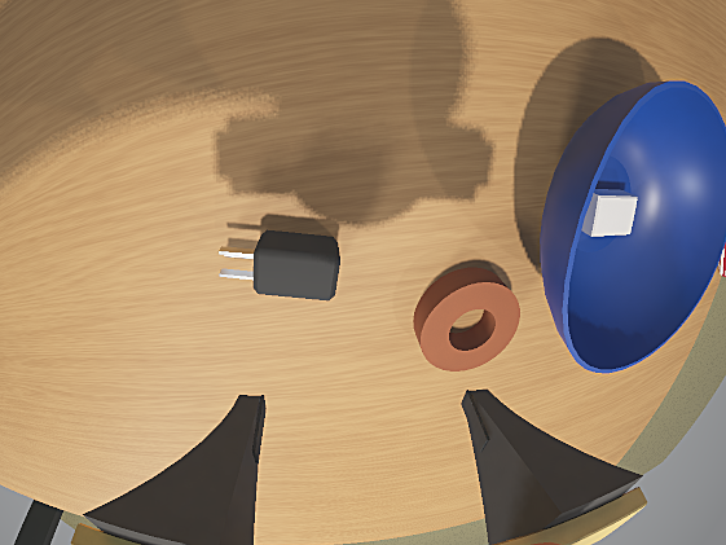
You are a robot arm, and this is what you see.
Looking through the camera, the plug near column 290, row 264 is about 15.5 cm away.
From the viewpoint of this photo, the bowl near column 668, row 228 is 18.1 cm away.
Checking the surface at column 555, row 206 against the surface at column 316, row 141, the one with less depth is the surface at column 555, row 206.
Taking depth into account, the bowl near column 668, row 228 and the plug near column 290, row 264 are 26.8 cm apart.
The block near column 610, row 212 appears at a camera distance of 17.3 cm.
